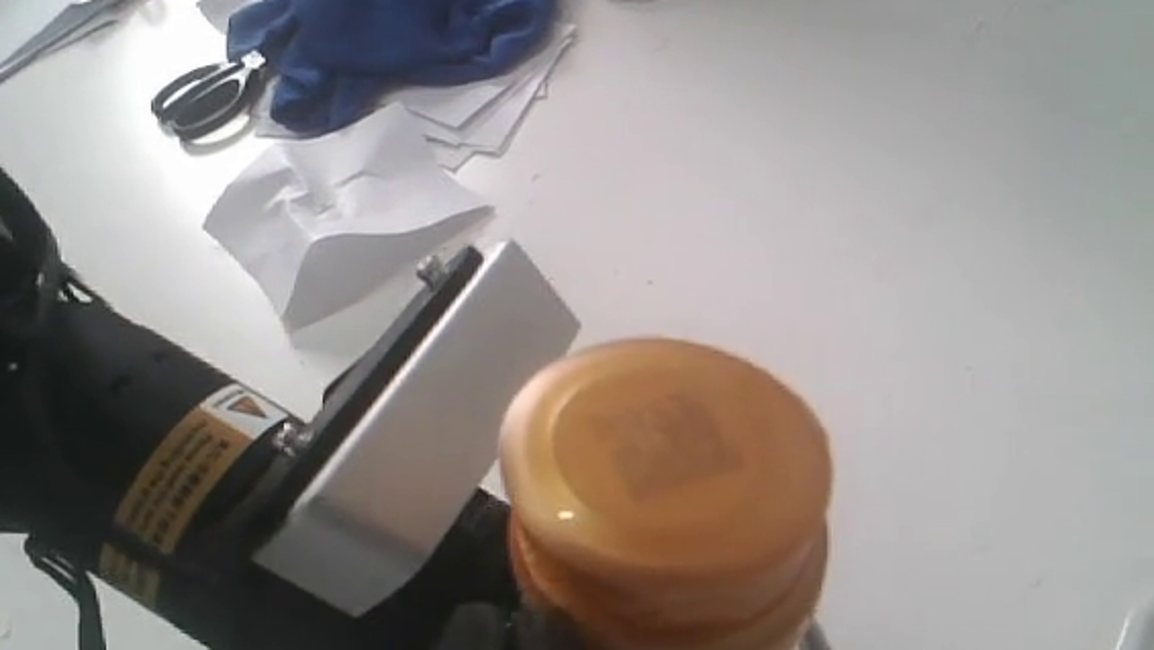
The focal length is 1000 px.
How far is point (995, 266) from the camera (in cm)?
44.9
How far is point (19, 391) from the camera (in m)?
0.23
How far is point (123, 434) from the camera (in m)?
0.23
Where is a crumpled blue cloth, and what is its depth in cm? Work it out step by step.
Pixel: (409, 19)
Edges: (227, 53), (536, 53)
Apparent size = 536 - 227 = 309 px
Actual size ≈ 20.5 cm
Distance = focal length · actual size / apparent size = 1000 · 20.5 / 309 = 66.3 cm
